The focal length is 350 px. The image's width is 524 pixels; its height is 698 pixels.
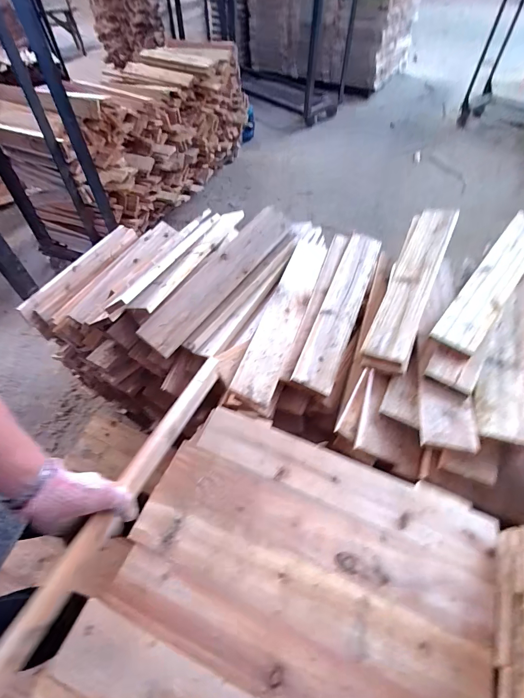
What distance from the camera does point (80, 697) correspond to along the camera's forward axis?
0.412 m

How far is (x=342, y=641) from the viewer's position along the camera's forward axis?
45.6 centimetres

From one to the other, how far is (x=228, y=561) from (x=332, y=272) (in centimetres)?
67.4

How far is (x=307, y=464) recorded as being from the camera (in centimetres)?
58.7

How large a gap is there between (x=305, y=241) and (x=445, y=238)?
335 millimetres

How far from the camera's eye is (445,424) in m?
0.616

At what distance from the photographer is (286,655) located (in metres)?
0.446

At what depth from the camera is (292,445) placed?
60.4 cm

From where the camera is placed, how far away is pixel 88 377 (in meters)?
1.362

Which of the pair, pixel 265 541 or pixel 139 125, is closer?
pixel 265 541

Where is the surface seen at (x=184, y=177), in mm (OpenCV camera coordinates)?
(-490, -1080, 2214)

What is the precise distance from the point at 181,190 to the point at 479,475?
89.91 inches

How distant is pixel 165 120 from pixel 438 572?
226.9 centimetres

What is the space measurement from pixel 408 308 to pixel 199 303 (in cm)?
47.6

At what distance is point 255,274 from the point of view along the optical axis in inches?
35.80

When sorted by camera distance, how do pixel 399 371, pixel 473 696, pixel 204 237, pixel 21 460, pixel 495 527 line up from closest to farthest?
pixel 21 460
pixel 473 696
pixel 495 527
pixel 399 371
pixel 204 237

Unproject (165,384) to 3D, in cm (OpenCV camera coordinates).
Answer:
(-23.2, 8.5, 83.8)

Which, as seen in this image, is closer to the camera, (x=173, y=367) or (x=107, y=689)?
(x=107, y=689)

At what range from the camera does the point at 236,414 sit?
63.5 centimetres

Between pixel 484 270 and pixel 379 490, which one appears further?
pixel 484 270

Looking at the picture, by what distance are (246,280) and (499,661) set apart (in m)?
0.795

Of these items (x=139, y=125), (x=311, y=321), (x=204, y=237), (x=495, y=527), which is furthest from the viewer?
(x=139, y=125)

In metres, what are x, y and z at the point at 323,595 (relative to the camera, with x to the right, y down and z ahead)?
(0.084, 0.337, 0.484)
